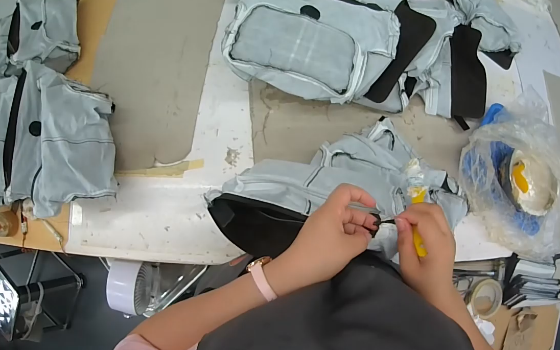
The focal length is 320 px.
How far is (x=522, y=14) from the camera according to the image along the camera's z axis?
0.703 metres

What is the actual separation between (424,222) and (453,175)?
1.112ft

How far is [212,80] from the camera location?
665mm

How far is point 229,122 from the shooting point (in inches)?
25.53

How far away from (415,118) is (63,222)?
0.835m

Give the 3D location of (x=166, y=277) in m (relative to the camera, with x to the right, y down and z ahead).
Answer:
(-0.352, 0.303, 0.881)

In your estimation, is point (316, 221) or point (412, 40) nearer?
point (316, 221)

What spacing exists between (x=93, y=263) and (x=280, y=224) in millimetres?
1345

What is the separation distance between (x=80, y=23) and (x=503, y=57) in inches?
48.33

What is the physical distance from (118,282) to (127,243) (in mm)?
133

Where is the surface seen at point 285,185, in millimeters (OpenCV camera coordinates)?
(7, 15, 450)

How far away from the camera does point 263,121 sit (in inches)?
25.25

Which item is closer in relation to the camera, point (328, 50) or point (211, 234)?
point (328, 50)

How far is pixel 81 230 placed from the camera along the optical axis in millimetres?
601

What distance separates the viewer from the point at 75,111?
51.3 centimetres

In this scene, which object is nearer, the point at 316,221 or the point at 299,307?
the point at 299,307

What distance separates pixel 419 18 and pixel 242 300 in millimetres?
615

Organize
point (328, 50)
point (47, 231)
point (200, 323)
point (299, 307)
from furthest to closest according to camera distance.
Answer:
point (47, 231), point (328, 50), point (200, 323), point (299, 307)

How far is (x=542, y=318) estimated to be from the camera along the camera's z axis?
1.829 ft

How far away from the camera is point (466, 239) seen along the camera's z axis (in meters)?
0.592

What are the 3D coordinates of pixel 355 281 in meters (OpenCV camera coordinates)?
(0.075, 0.108, 0.299)

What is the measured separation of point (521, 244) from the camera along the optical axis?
0.566 m

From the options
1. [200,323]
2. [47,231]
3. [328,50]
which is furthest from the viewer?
[47,231]
